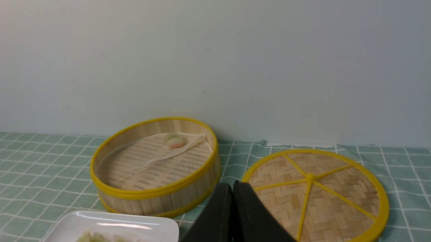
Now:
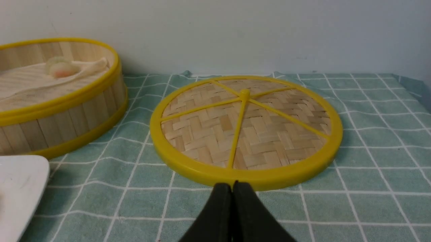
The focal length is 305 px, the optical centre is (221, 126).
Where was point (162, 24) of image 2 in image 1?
[246, 108]
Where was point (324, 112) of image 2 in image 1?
[375, 193]
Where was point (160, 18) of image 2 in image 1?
[245, 104]
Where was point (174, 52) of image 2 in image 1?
[254, 127]
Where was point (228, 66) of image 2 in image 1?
[297, 137]
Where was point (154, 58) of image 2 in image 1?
[239, 130]
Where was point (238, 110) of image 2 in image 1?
[305, 190]
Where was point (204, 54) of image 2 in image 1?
[278, 129]
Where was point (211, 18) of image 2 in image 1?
[284, 105]
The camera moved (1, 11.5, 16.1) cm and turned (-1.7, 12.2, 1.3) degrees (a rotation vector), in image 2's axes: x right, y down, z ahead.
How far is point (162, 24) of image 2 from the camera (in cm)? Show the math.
In image 1: (246, 108)
Lens distortion: small
Corrected for the turn = (246, 108) rotated by (1.7, -12.2, -1.3) degrees = (180, 99)
Shift in y = 99 − 24 = 75 px
Pixels from centre = 99 − 126 = -27 px
Depth = (focal length × move down − pixels from centre × move ahead) / shift = (305 × 11.5 − (-27) × 16.1) / 75 = (3507.5 − (-434.7)) / 75 = 3942.2 / 75 = 52.6 cm
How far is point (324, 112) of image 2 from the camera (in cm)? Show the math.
In image 1: (375, 193)
Lens distortion: small
Corrected for the turn = (375, 193) rotated by (1.7, -12.2, -1.3) degrees = (301, 176)
Shift in y = 176 − 112 = 64 px
Pixels from centre = 176 − 126 = 50 px
Depth = (focal length × move down − pixels from centre × move ahead) / shift = (305 × 11.5 − 50 × 16.1) / 64 = (3507.5 − 805) / 64 = 2702.5 / 64 = 42.2 cm
